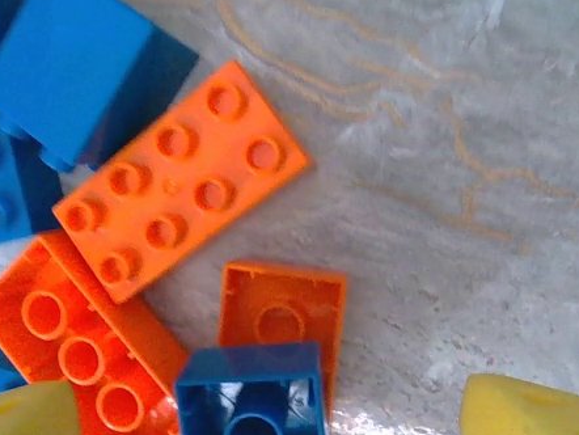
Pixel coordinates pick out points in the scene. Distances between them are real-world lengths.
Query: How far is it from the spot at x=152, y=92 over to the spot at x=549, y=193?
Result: About 104 millimeters, straight-line.
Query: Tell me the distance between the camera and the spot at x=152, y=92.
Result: Estimated at 131 millimeters.
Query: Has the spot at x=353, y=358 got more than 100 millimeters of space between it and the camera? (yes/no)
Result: Yes.
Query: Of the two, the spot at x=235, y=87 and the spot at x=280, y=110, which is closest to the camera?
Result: I'd say the spot at x=235, y=87.
